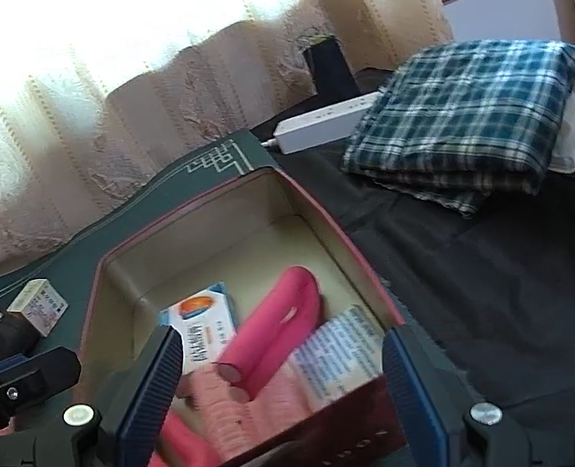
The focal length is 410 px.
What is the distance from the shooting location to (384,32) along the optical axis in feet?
1.785

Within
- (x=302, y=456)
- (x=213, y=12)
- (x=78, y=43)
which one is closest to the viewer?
(x=302, y=456)

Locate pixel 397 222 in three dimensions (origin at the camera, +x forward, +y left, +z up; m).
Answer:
(0.309, -0.085, 0.008)

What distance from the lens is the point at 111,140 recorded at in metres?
0.538

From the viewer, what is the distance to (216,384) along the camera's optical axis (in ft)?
0.712

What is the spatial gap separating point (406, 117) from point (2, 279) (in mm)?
663

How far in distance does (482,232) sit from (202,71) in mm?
467

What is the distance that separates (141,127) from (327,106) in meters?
0.274

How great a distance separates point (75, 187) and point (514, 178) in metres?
0.566

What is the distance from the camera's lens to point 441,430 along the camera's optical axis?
7.1 centimetres

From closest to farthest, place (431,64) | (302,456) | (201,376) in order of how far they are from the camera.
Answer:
(302,456)
(201,376)
(431,64)

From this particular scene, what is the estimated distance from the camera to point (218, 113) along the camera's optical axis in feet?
1.988

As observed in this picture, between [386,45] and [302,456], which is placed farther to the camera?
[386,45]

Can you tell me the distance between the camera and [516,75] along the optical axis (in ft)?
0.863

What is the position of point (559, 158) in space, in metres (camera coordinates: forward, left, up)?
(0.254, -0.204, 0.055)

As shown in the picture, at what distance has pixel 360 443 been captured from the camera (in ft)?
0.519

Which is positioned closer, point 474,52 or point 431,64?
point 474,52

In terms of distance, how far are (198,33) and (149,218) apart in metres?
0.277

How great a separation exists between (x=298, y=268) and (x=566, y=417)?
0.178 metres

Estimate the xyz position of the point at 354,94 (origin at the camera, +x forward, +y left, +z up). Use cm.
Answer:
(53.2, -9.2, 18.8)

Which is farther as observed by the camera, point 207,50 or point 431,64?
point 207,50

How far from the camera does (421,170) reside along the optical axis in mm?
301

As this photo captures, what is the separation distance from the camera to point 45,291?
40.5cm
